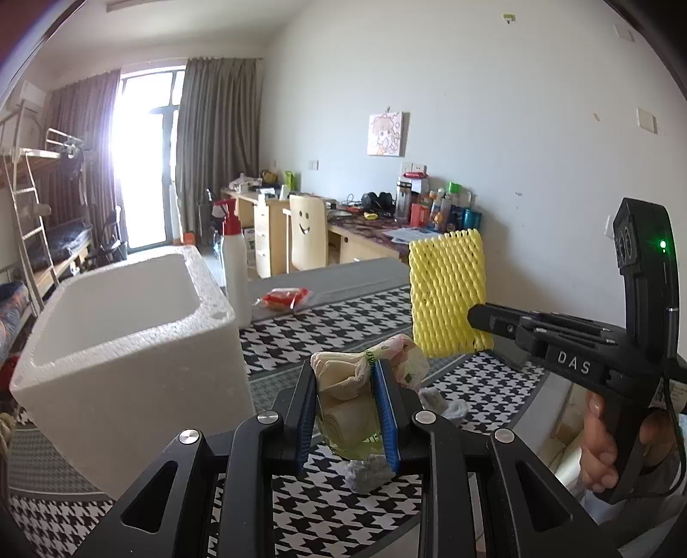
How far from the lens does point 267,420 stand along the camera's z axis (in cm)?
7.3

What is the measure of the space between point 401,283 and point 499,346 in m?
0.28

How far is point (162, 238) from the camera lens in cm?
297.8

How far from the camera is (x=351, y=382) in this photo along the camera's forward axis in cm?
10.6

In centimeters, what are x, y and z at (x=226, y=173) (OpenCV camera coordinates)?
(-161.8, -170.9, 305.2)

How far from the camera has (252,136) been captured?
3.01 metres

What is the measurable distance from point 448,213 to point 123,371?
4.305 feet

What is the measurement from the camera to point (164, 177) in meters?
2.64

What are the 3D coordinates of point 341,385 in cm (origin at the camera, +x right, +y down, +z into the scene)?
(-0.2, 3.5, 10.5)

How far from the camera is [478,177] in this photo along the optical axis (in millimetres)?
1045

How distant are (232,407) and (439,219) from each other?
120.3 centimetres

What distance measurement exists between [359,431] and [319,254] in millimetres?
1162

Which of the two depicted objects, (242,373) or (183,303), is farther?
(183,303)

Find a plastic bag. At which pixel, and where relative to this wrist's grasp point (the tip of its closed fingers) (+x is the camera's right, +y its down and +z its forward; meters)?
[350,412], offset (0.002, 0.013, -0.026)

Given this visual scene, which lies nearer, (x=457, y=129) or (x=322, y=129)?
(x=457, y=129)

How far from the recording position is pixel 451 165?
1144 millimetres

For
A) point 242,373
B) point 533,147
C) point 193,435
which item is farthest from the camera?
point 533,147

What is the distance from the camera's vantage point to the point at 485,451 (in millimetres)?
61
